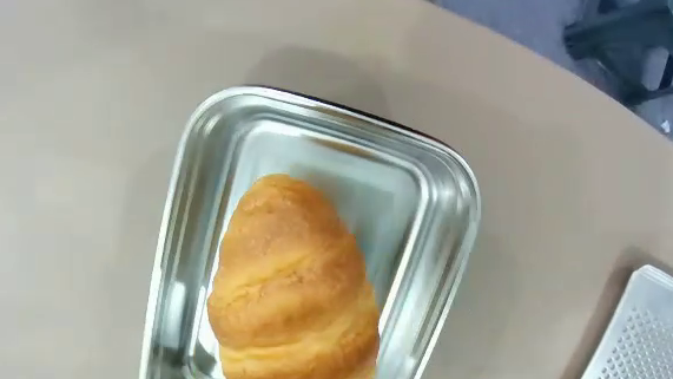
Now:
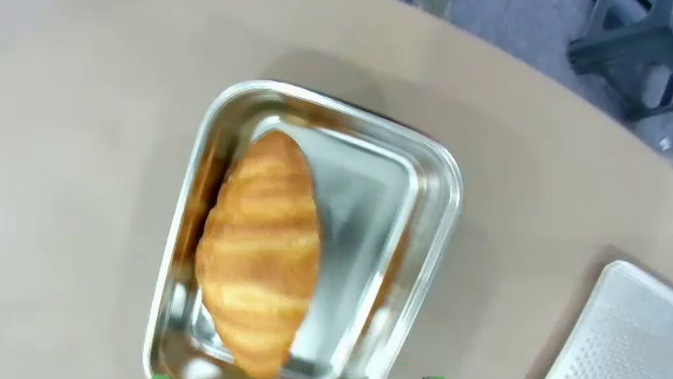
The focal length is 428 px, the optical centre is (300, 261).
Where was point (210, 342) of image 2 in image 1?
[209, 378]
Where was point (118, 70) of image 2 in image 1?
[88, 82]
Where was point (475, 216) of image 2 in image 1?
[493, 224]
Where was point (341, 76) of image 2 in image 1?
[336, 74]
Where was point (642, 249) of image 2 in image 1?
[668, 248]
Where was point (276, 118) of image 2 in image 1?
[266, 124]
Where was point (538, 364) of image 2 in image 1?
[562, 377]
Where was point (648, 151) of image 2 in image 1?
[671, 142]
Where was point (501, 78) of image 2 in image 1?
[515, 68]
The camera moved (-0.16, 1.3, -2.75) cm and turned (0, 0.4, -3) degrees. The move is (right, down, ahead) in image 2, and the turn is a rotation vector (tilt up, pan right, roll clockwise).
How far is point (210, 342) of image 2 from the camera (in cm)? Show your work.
Same point in image 1: (209, 378)
Lens distortion: small
Corrected for the turn = (209, 378) rotated by (0, -0.4, 3) degrees = (200, 373)
Parallax in y = 373 - 342 = 31 px
Pixels from centre = 373 - 261 = 112 px
Depth = (focal length * move down - pixels from centre * move ahead) / parallax = (428 * 1.3 - 112 * (-2.75)) / 31 = (556.4 - (-308)) / 31 = 864.4 / 31 = 27.9 cm
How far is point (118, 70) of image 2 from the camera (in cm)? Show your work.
Same point in image 1: (88, 82)
Lens distortion: too large to triangulate
Depth by eye ≈ 23.5 cm
